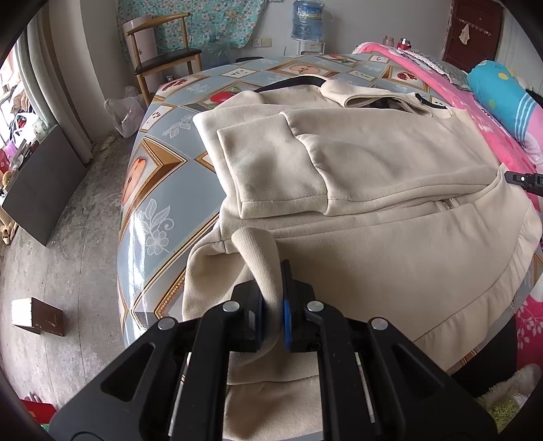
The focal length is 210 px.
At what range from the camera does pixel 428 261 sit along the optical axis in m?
0.123

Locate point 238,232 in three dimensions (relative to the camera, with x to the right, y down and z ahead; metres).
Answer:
(-0.019, 0.009, 0.115)

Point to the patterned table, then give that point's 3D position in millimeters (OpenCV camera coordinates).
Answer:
(160, 176), at (-115, -40, 188)

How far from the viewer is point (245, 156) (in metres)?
0.170

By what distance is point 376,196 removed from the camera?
149mm

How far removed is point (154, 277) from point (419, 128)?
1.179 feet

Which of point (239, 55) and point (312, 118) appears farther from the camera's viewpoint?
point (239, 55)

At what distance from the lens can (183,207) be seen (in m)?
0.165

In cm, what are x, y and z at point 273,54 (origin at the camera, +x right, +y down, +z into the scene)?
(-0.2, -146.8, 147.8)

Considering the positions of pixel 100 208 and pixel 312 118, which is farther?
pixel 100 208

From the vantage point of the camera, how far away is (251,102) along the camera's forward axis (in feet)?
0.761

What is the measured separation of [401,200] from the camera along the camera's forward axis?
0.145m

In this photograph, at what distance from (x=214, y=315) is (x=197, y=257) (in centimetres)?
5.7

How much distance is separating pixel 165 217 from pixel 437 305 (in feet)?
0.735

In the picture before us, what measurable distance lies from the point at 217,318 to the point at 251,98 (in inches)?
9.87

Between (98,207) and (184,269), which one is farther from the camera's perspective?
(98,207)

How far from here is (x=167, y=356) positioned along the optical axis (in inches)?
2.07

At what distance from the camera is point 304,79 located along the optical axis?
263 millimetres
